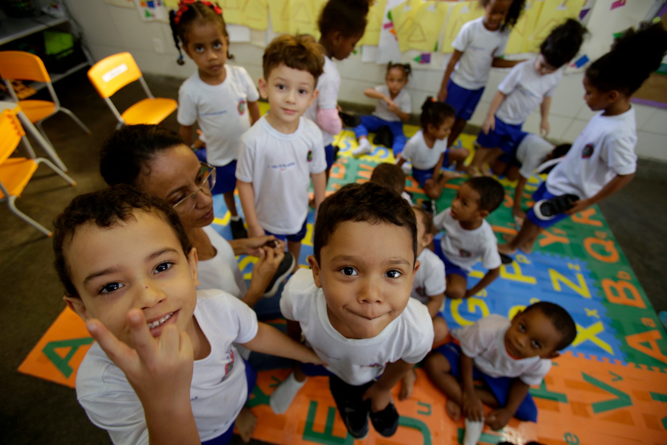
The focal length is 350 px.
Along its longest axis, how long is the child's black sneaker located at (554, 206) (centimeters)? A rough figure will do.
Looks like 18 cm.
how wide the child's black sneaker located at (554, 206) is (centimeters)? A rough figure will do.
It measures about 7 cm.
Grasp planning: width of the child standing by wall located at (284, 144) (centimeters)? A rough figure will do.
About 23 cm across.
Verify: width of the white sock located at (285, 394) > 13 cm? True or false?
False
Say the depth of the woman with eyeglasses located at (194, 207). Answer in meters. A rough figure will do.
0.78 m or so.
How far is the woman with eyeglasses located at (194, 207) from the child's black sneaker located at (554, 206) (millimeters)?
Just about 1288 mm.
